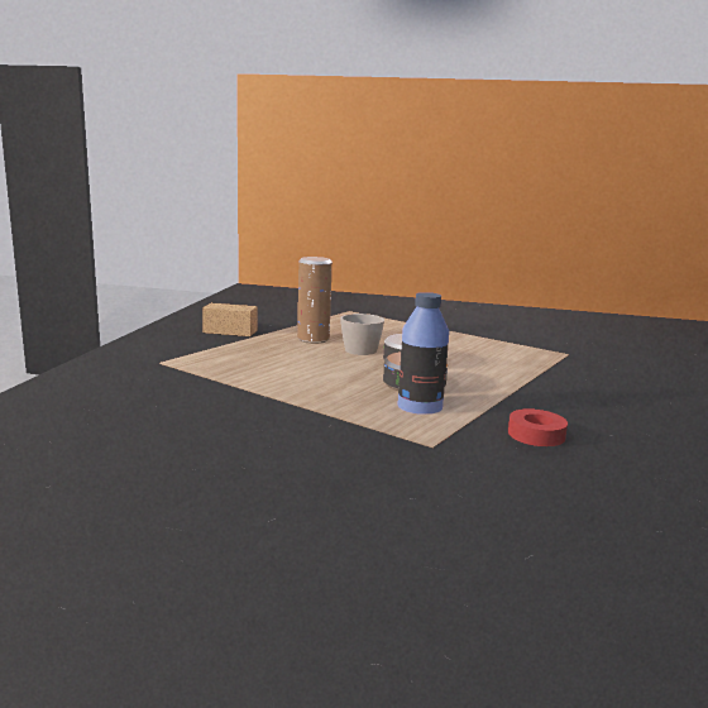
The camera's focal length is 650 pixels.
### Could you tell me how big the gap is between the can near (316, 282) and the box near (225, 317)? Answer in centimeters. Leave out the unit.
7.9

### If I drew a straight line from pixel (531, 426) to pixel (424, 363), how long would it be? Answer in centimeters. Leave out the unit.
14.0

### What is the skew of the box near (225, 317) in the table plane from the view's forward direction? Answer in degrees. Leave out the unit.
83

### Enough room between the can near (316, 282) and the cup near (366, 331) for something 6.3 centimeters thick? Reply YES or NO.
NO.

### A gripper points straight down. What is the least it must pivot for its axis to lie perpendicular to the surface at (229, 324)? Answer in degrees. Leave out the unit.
90

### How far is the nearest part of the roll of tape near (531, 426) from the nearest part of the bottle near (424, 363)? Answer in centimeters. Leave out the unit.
8.5

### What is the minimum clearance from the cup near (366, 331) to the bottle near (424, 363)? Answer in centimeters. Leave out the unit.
18.3

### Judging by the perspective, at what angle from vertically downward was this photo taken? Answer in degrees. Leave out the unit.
74

